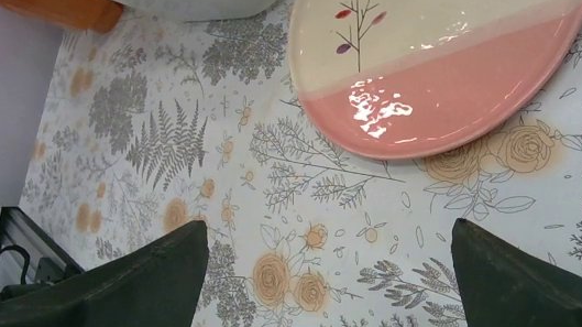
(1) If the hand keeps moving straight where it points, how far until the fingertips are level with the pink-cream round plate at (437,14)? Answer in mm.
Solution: 166 mm
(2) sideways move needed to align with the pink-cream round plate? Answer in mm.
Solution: 65 mm right
